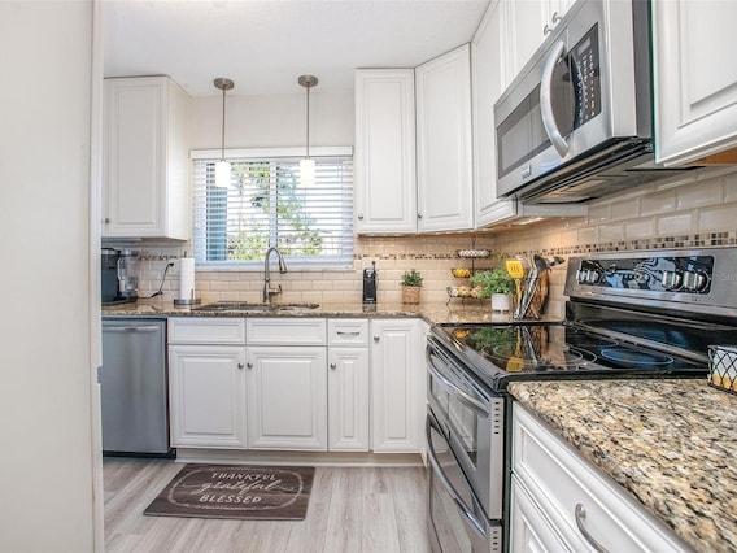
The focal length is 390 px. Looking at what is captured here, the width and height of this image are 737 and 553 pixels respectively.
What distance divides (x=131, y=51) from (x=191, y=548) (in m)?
2.65

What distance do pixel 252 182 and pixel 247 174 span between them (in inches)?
2.8

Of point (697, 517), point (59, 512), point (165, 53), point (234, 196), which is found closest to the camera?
point (697, 517)

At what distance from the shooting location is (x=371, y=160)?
2.54m

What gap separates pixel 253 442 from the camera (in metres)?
2.26

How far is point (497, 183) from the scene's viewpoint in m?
1.70

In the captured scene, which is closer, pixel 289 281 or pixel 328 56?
pixel 328 56

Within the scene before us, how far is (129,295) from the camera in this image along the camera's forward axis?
269 cm

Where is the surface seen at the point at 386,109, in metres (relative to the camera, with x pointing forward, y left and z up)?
(2.54, -0.11, 1.10)

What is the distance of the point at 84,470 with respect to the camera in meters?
0.76

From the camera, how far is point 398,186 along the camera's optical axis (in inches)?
100

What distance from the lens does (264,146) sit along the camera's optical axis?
113 inches

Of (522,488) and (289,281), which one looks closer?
(522,488)

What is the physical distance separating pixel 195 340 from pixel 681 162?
230 cm

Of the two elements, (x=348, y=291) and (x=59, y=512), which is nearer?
(x=59, y=512)

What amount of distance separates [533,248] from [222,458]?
2.21m

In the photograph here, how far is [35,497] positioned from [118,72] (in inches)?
106

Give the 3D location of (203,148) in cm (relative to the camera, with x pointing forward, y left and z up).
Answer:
(288, 126, 97)

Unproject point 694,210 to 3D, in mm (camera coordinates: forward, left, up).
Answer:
(1113, -906, 183)

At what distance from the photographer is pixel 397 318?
2263 mm

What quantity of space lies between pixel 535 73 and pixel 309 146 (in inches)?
75.0

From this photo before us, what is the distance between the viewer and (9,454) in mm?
583

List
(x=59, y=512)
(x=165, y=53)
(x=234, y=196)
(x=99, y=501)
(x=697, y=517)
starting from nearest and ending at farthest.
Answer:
1. (x=697, y=517)
2. (x=59, y=512)
3. (x=99, y=501)
4. (x=165, y=53)
5. (x=234, y=196)
